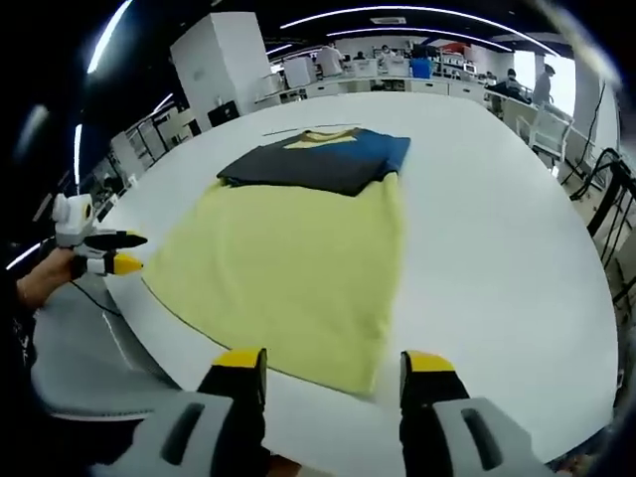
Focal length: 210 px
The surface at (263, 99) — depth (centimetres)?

About 225.9 cm.

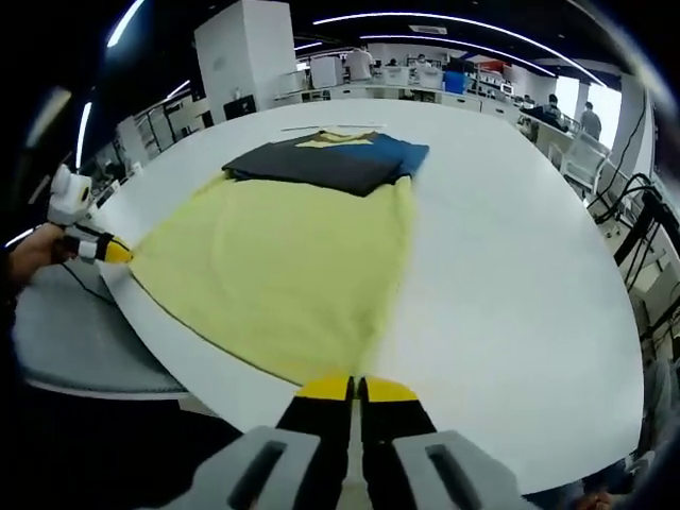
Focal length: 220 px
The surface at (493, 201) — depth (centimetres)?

About 22.6 cm.

